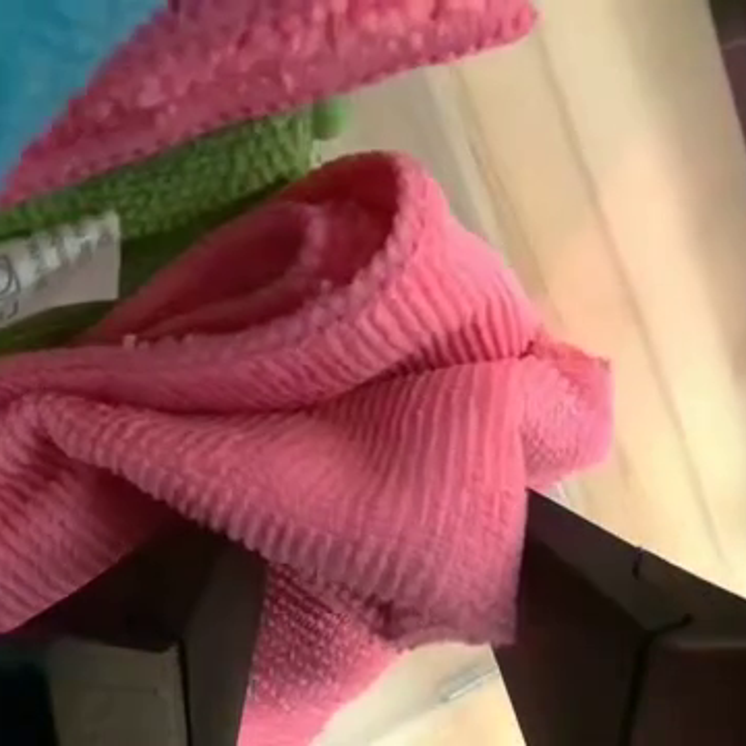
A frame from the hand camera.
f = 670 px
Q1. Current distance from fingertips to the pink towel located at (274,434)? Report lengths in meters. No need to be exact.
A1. 0.03

